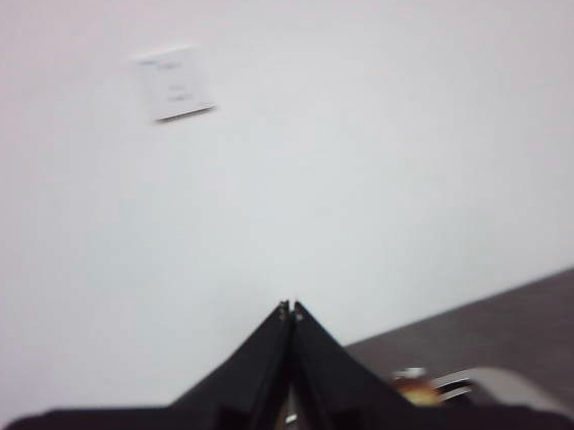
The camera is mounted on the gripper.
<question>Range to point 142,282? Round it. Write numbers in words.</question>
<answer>Seventy-seven centimetres</answer>
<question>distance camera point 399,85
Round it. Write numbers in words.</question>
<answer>Eighty-one centimetres</answer>
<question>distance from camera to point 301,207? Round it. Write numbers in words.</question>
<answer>Eighty centimetres</answer>
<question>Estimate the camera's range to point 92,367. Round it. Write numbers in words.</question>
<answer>Seventy-eight centimetres</answer>
